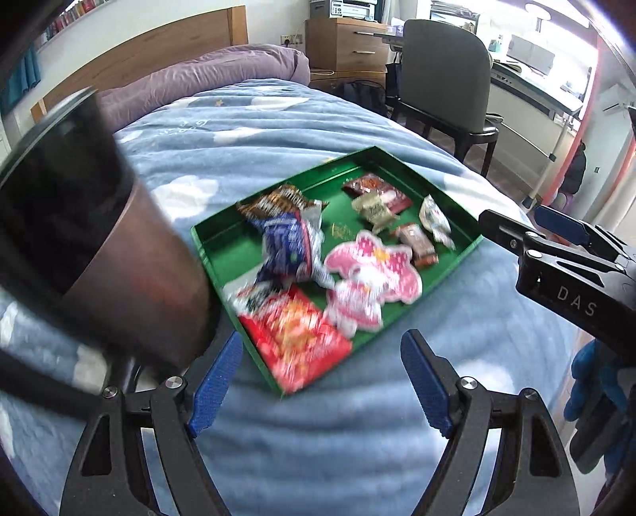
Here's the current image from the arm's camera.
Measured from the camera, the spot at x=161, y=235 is 15 centimeters away.
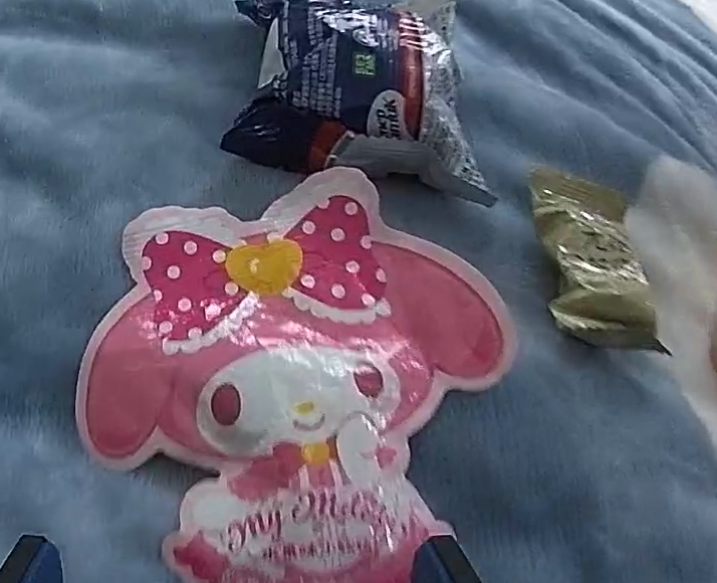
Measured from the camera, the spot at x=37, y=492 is 12 centimeters away.
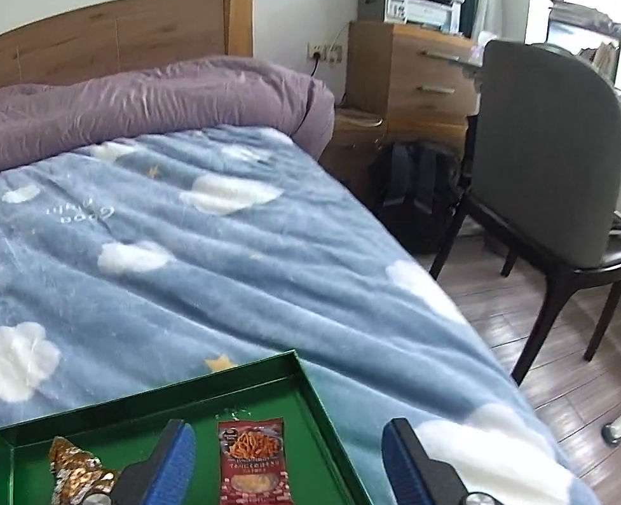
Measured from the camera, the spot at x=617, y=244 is 82 centimeters away.
